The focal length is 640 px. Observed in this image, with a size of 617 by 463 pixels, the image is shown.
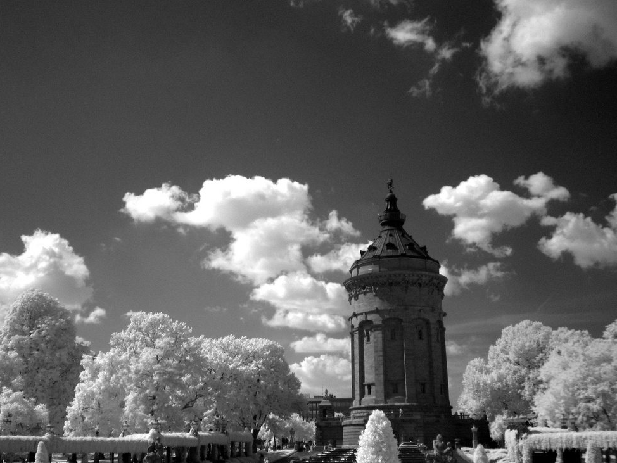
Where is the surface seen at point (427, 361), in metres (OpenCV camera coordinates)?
(13.75, 15.10, 74.58)

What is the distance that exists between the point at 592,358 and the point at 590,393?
399 centimetres

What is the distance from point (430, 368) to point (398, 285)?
33.6ft

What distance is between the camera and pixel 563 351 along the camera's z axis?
63.1 m

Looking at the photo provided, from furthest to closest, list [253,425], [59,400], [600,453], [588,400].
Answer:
[253,425] > [59,400] > [588,400] > [600,453]

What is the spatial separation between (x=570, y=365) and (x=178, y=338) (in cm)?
3354

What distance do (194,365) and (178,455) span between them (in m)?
7.63

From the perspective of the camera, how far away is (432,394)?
7371 cm

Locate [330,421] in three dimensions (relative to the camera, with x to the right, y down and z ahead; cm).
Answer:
(259, 2279, 7598)

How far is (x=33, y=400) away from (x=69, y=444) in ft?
31.2

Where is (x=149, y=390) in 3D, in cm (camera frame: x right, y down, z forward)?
(-1287, 1291, 5071)

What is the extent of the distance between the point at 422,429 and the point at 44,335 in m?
40.7

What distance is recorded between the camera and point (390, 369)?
74.2m

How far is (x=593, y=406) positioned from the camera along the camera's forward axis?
46453 mm

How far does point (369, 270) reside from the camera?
3039 inches

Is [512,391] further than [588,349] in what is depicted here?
Yes

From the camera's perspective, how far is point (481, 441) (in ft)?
244

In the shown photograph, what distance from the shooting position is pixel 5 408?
4908 centimetres

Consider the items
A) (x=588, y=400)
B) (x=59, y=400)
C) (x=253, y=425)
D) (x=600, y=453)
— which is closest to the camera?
(x=600, y=453)

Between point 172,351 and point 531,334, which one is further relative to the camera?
point 531,334

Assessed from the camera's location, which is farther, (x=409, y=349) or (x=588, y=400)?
(x=409, y=349)

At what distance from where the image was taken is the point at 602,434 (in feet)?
130

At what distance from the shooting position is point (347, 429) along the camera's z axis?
235 ft
